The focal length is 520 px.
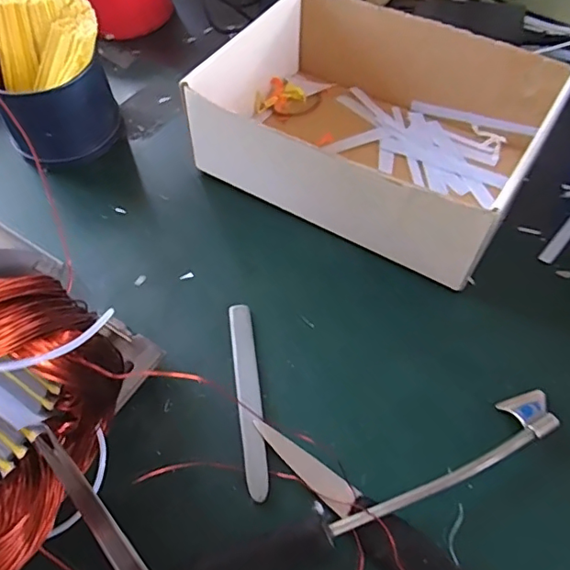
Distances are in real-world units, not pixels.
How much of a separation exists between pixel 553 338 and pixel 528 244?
78 millimetres

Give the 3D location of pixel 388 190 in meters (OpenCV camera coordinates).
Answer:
(0.065, -0.060, 0.337)

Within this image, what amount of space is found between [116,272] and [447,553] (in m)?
0.29

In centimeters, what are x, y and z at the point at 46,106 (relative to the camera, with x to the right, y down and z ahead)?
(-18.7, -13.9, 40.4)

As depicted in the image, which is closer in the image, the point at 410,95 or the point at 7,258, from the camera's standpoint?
the point at 7,258

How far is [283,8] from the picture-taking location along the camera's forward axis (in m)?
0.45

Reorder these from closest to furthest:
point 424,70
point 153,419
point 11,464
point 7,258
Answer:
point 7,258 → point 11,464 → point 153,419 → point 424,70

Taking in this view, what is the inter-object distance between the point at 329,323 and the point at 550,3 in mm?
407

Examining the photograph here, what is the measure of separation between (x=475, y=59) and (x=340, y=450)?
325 mm

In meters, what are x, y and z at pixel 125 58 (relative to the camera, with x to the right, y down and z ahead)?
(-0.166, -0.235, 0.541)

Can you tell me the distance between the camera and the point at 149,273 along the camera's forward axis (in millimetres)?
392

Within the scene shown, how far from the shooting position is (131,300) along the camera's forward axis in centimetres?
37.6

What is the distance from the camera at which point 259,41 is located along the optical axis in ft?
1.44

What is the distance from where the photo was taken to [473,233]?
330 millimetres

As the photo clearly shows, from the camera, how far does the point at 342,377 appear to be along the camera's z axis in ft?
1.13

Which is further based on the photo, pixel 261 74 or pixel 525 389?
pixel 261 74

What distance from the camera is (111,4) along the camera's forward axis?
21.19 inches

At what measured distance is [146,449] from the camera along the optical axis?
1.047ft

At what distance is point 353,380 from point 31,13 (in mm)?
383

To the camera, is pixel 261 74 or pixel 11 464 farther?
pixel 261 74

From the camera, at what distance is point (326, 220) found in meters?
0.40

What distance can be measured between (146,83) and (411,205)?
324 mm

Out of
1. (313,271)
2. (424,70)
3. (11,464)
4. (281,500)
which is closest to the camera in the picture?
(11,464)
